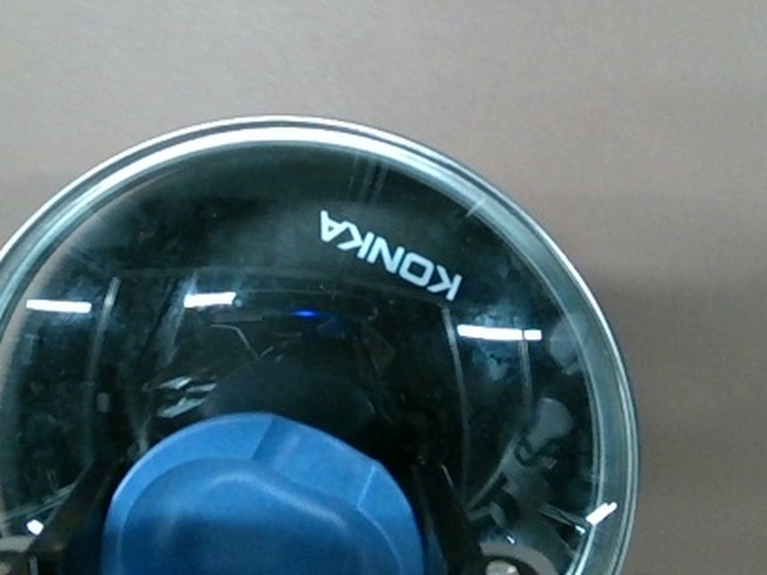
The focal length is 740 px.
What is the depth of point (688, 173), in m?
0.26
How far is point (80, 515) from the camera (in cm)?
13.3
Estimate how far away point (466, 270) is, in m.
0.17
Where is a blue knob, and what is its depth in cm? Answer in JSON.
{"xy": [272, 539], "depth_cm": 12.3}
